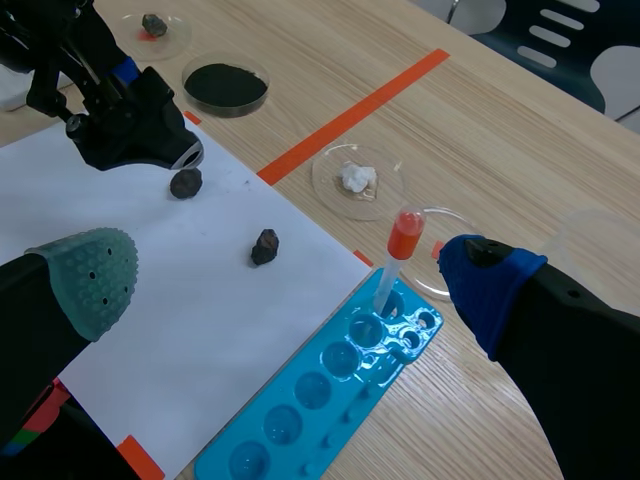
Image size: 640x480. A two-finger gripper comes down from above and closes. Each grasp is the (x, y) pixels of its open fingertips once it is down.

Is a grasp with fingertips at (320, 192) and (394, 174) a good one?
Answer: Yes

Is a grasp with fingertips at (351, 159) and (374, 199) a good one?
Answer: Yes

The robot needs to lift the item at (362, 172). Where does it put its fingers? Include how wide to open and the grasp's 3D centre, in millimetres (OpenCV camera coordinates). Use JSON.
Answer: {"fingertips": [[355, 203], [358, 164]], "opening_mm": 48, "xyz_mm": [29, -52, 369]}

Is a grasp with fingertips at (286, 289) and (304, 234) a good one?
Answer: No

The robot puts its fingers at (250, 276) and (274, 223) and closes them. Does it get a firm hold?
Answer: Yes

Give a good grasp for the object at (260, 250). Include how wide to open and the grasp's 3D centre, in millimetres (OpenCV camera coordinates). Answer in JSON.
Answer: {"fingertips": [[240, 244], [289, 255]], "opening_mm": 40, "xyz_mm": [-49, 10, 318]}

